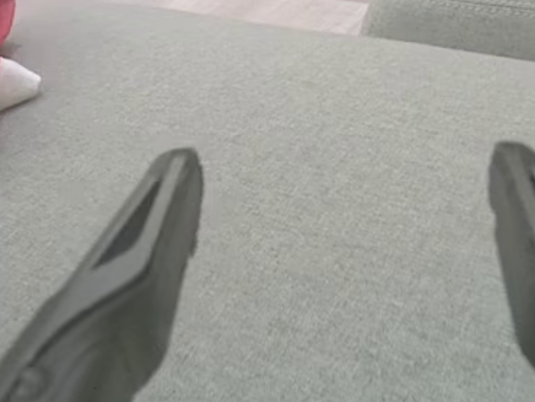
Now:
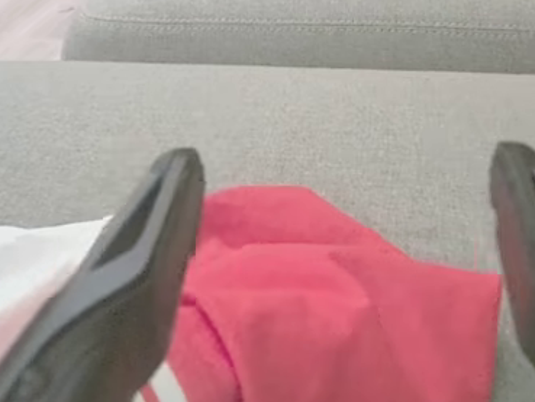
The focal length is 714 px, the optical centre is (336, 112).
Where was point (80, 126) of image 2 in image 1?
[428, 134]
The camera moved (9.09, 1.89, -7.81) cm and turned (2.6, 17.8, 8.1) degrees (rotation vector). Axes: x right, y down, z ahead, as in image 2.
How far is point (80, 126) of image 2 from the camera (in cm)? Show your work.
In image 1: (428, 134)
Lens distortion: small
Corrected for the turn = (428, 134) rotated by (-2.6, -17.8, -8.1) degrees = (209, 170)
Shift in x = 209 - 80 = 129 px
Pixels from centre = 209 - 336 = -127 px
Depth = (focal length · move right - pixels from centre · move ahead) / shift = (714 · 9.09 - (-127) · (-7.81)) / 129 = (6490.26 - 991.87) / 129 = 5498.39 / 129 = 42.6 cm
